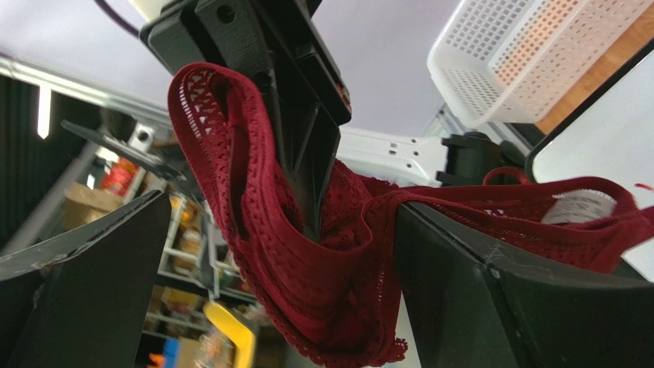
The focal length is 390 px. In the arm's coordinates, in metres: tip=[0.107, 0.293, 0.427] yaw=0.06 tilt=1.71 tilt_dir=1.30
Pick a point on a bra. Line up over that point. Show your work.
Bra: at (320, 278)
Spot straight below the gripper: (274, 195)
Error right in the picture ≈ 0.003 m
Error up in the picture ≈ -0.038 m
Picture right, in the arm's axes = (cos(yaw), sin(yaw)) = (cos(0.06), sin(0.06)) = (0.998, 0.060)
Picture up, in the arm's axes = (-sin(yaw), cos(yaw)) = (-0.060, 0.998)
Move = error right × picture right + error up × picture up = 0.003 × (0.998, 0.060) + (-0.038) × (-0.060, 0.998) = (0.005, -0.038) m
Target = tip + move = (0.107, 0.293) + (0.005, -0.038) = (0.112, 0.255) m
Length of the move = √(0.005² + (-0.038)²) = 0.038 m
Lined up before moving (within 0.02 m)? 0.038 ≥ 0.02, so no
